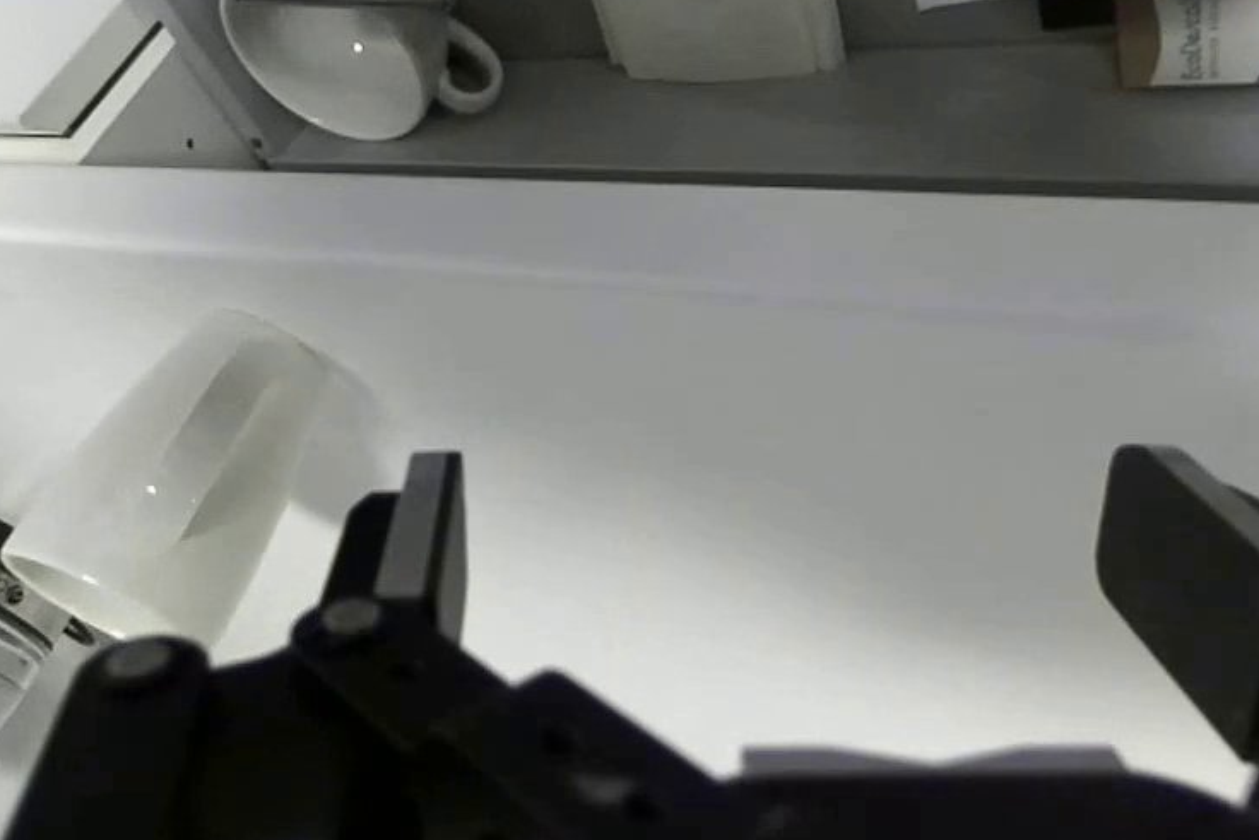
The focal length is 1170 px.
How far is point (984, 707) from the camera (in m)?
0.414
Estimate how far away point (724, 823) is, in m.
0.081
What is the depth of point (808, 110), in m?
0.444
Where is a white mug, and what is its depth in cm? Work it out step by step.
Location: (354, 67)
Endpoints: (238, 54), (500, 87)
Apparent size = √((500 − 238)² + (87 − 54)²) = 264 px
Actual size ≈ 11.8 cm
Distance from the camera = focal length × actual size ÷ apparent size = 1170 × 11.8 ÷ 264 = 52.3 cm
